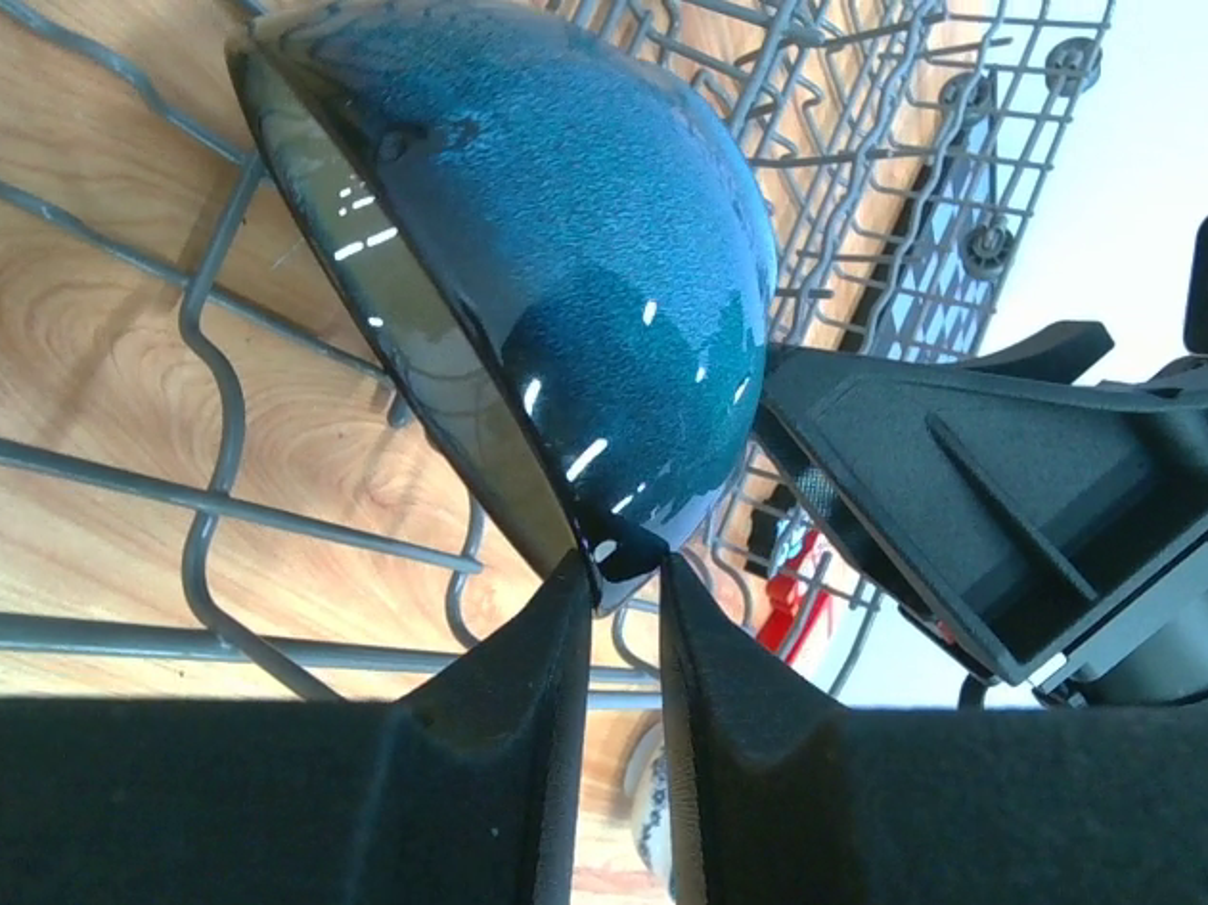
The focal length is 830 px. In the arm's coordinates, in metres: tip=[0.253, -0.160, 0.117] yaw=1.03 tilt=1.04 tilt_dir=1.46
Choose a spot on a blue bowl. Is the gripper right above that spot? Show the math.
Blue bowl: at (517, 186)
Going straight down, the gripper lands at: (248, 415)
Offset right in the picture ≈ -0.016 m, ignoring height (the point only appears right of the landing spot because of the viewpoint)
Offset up in the picture ≈ 0.068 m
Picture right, in the arm's axes = (cos(yaw), sin(yaw)) = (cos(1.03), sin(1.03)) = (0.515, 0.857)
Picture up, in the arm's axes = (-sin(yaw), cos(yaw)) = (-0.857, 0.515)
Move = offset right × picture right + offset up × picture up = -0.016 × (0.515, 0.857) + 0.068 × (-0.857, 0.515) = (-0.067, 0.021) m
Goal = tip + move = (0.253, -0.160) + (-0.067, 0.021) = (0.186, -0.139) m
Length of the move = √((-0.067)² + 0.021²) = 0.070 m
Lined up (within 0.02 m)? 0.070 ≥ 0.02, so no
